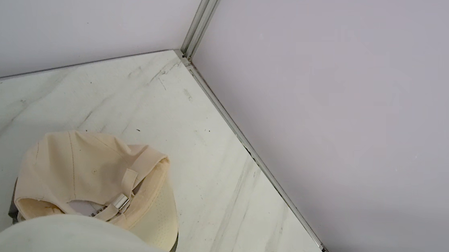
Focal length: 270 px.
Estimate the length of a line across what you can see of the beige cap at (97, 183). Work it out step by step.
Real size ≈ 20.3 cm
Edges: (21, 166), (174, 200)
Size in the image = √((174 - 21)² + (200 - 166)²) = 157 px
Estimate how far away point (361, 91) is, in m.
0.558
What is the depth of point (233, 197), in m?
0.627
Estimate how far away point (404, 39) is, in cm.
48.2
